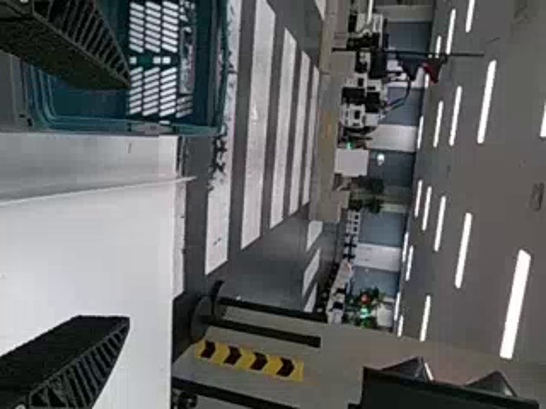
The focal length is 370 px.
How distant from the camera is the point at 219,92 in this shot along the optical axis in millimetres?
527

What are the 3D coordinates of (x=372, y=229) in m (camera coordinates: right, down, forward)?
(3.648, 0.909, 13.561)

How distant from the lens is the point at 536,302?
3410 millimetres

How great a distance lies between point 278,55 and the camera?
3871 millimetres

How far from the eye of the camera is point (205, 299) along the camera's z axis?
2690mm

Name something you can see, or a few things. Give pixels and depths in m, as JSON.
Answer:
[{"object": "crate", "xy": [82, 108], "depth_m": 0.477}]

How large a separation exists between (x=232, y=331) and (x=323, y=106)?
5.111 meters

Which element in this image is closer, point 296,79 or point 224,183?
point 224,183

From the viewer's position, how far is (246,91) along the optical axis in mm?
3099

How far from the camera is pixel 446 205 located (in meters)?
8.004

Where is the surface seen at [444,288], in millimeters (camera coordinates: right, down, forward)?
(3320, 1641, 7147)

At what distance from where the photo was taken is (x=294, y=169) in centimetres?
523.6

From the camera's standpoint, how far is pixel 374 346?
2.825 m

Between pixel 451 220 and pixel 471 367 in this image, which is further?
pixel 451 220

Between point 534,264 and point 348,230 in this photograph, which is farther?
point 348,230

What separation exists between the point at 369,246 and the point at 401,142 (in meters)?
3.921

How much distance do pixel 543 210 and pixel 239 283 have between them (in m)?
2.991

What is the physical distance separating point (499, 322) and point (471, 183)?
2.716m
